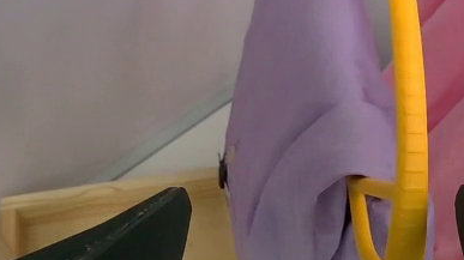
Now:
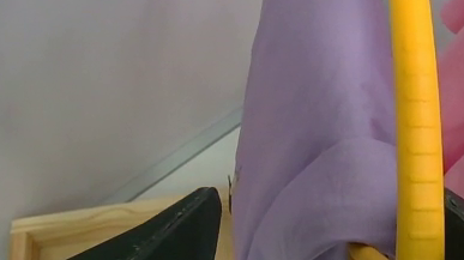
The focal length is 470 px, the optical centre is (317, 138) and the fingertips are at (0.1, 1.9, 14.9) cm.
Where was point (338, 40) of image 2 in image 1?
[333, 25]
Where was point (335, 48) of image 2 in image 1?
[330, 31]
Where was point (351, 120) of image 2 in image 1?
[347, 88]
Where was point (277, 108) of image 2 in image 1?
[280, 81]
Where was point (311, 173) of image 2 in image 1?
[314, 129]
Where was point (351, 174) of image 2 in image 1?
[351, 127]
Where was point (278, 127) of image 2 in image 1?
[282, 96]
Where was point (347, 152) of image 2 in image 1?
[345, 111]
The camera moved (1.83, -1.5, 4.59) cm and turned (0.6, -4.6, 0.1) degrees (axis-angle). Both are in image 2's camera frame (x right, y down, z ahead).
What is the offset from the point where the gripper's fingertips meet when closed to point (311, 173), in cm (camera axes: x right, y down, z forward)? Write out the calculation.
In image 1: (314, 129)
Lens distortion: small
Corrected for the turn = (314, 129) rotated by (-0.6, 4.6, -0.1) degrees = (352, 134)
Parallax in x = 352 - 311 = 41 px
Pixels from centre = 352 - 317 = 35 px
Depth = (focal length * move right - pixels from centre * move ahead) / parallax = (470 * 1.83 - 35 * 4.59) / 41 = (860.1 - 160.65) / 41 = 699.45 / 41 = 17.1 cm
Right of the camera = (x - centre x) * depth / focal length = (311 - 317) * 17.1 / 470 = -0.2 cm
Down from the camera = (y - centre y) * depth / focal length = (173 - 138) * 17.1 / 470 = 1.3 cm
From the fingertips = (right, down, depth) - fingertips = (-0.2, 1.3, 17.1) - (0.1, 1.9, 14.9) = (-0.3, -0.6, 2.2) cm
If I closed now, would that point be between the fingertips? no
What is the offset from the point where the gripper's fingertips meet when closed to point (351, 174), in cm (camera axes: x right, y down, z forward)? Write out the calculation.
In image 1: (351, 127)
Lens distortion: small
Corrected for the turn = (351, 127) rotated by (-0.6, 4.6, -0.1) degrees = (389, 132)
Parallax in y = 132 - 174 = -42 px
Pixels from centre = 132 - 138 = -6 px
Depth = (focal length * move down - pixels from centre * move ahead) / parallax = (470 * (-1.5) - (-6) * 4.59) / (-42) = (-705 - (-27.54)) / (-42) = -677.46 / (-42) = 16.1 cm
Right of the camera = (x - centre x) * depth / focal length = (351 - 317) * 16.1 / 470 = 1.2 cm
Down from the camera = (y - centre y) * depth / focal length = (174 - 138) * 16.1 / 470 = 1.2 cm
From the fingertips = (right, down, depth) - fingertips = (1.2, 1.2, 16.1) - (0.1, 1.9, 14.9) = (1.1, -0.7, 1.2) cm
If I closed now, would that point be between the fingertips? maybe
